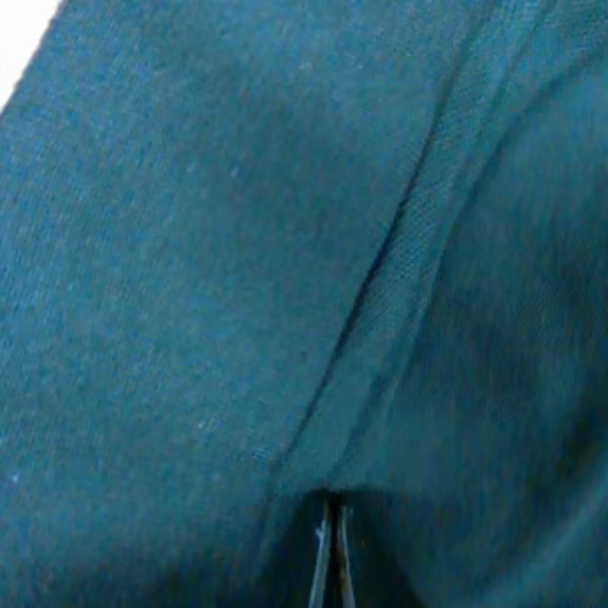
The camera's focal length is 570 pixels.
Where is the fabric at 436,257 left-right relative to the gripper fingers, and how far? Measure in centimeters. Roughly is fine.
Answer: Close to 2 centimeters right.
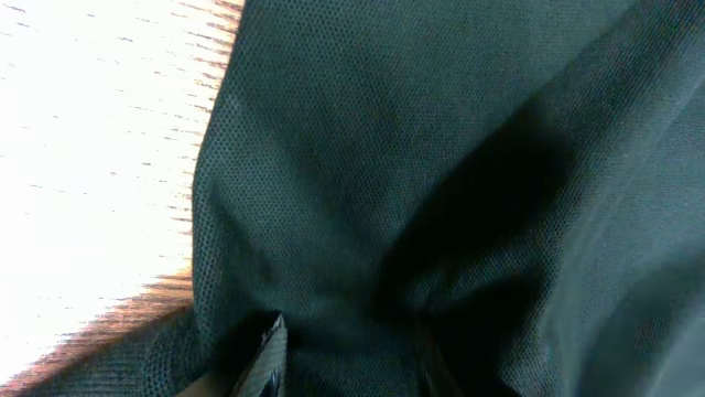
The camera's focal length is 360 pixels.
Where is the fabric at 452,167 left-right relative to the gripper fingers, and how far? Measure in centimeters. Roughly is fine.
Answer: Close to 3 centimeters right.
